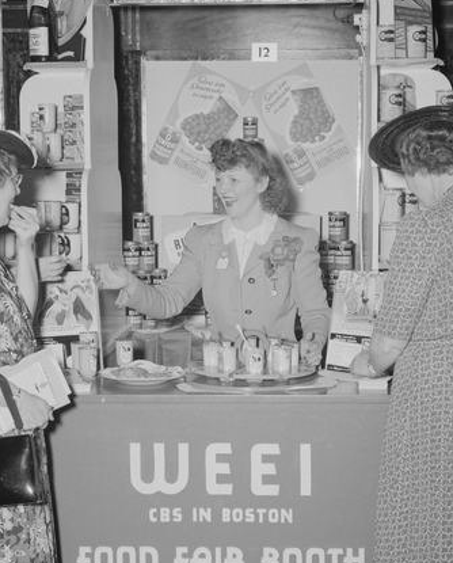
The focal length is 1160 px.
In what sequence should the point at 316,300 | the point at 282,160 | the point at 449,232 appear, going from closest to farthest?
the point at 449,232, the point at 316,300, the point at 282,160

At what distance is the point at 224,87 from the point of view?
5937 mm

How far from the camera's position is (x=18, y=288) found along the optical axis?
349 centimetres

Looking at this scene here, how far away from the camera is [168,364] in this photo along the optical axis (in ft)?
16.4

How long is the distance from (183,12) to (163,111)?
51 cm

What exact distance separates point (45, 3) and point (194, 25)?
6.18ft

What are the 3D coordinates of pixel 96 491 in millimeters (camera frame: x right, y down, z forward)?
(-397, 644, 3556)

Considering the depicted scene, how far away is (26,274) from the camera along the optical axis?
141 inches

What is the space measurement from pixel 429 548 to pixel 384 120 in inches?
66.8

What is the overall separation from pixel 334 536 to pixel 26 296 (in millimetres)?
1192

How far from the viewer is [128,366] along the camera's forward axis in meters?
3.80

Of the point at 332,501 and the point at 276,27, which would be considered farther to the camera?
the point at 276,27

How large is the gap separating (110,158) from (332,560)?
180 centimetres

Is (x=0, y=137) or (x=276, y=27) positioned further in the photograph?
(x=276, y=27)

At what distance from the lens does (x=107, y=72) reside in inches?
171

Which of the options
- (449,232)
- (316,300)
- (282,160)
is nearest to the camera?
(449,232)

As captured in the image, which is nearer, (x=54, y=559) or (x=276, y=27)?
(x=54, y=559)

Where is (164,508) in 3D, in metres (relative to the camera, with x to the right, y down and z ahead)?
(-0.19, 0.69, 3.54)

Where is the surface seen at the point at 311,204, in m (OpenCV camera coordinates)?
(0.42, -0.38, 5.79)

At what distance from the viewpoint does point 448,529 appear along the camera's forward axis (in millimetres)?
3221

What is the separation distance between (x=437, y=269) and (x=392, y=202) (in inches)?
49.5

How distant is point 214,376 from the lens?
12.0ft

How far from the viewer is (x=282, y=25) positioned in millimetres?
5990
